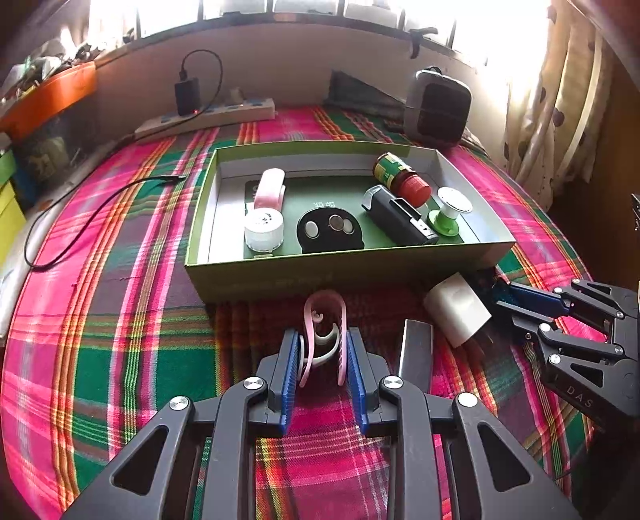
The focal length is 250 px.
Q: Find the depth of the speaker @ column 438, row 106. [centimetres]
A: 29.4 centimetres from the camera.
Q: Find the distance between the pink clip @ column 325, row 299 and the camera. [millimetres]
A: Looks like 131 millimetres.
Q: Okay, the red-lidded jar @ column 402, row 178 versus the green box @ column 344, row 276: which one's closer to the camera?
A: The green box is in front.
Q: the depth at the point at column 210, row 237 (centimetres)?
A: 17.0 centimetres from the camera.
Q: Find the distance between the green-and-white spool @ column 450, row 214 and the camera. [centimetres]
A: About 18.5 centimetres from the camera.
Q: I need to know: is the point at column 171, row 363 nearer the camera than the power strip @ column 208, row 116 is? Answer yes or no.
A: yes
